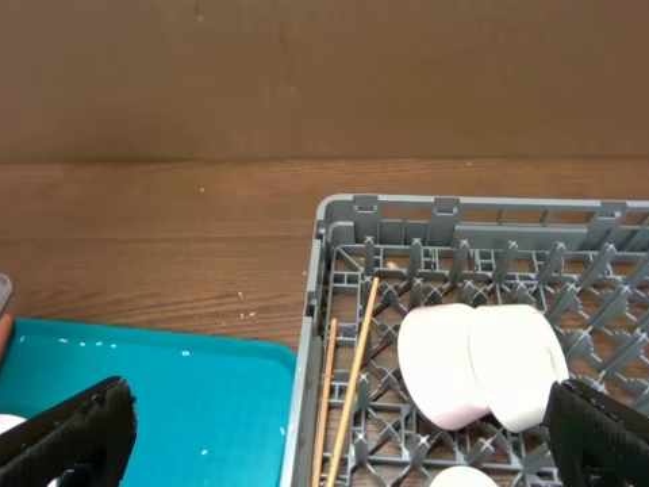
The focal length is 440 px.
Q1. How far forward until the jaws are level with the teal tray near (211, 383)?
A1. 311 mm

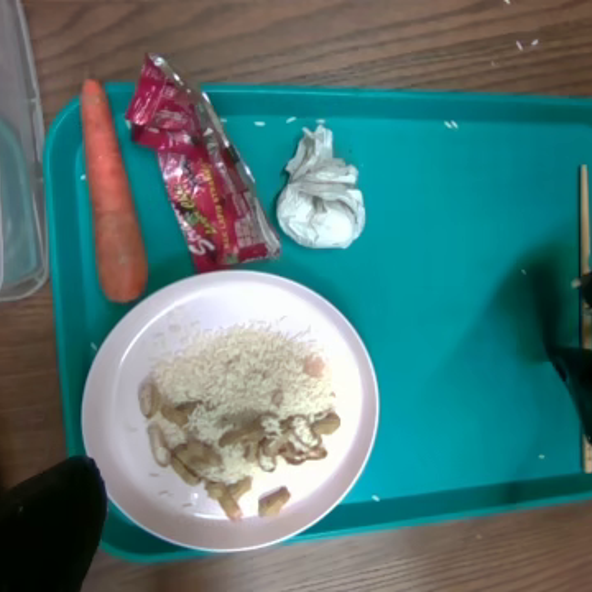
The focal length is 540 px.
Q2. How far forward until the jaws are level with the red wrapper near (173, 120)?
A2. 239 mm

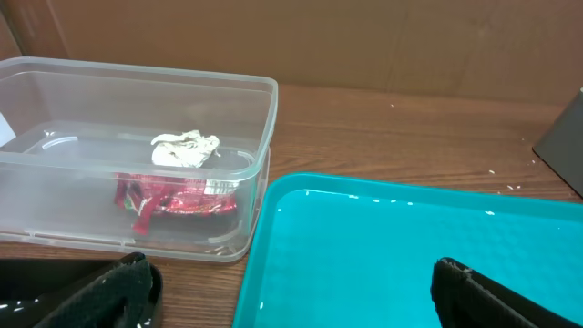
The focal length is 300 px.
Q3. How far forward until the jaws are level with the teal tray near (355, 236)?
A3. 168 mm

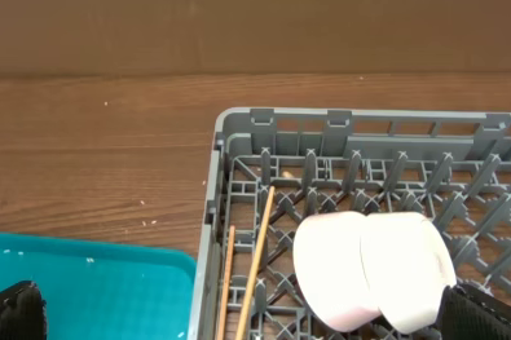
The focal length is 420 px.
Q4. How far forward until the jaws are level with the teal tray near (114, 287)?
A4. 311 mm

